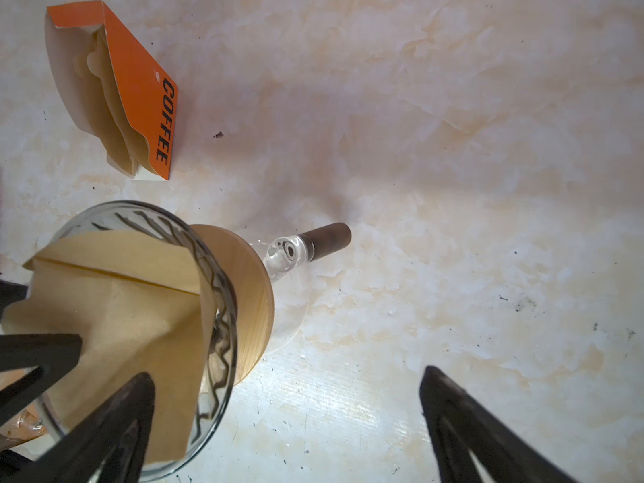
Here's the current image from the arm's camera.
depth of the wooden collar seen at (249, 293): 6 inches
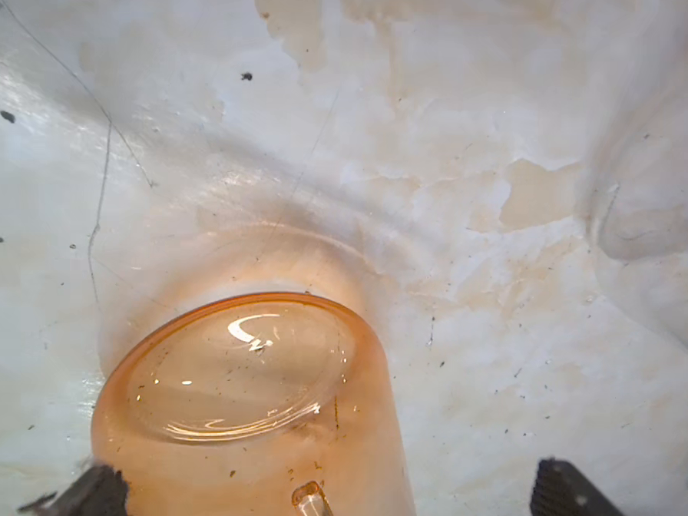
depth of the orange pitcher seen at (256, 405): 8 inches
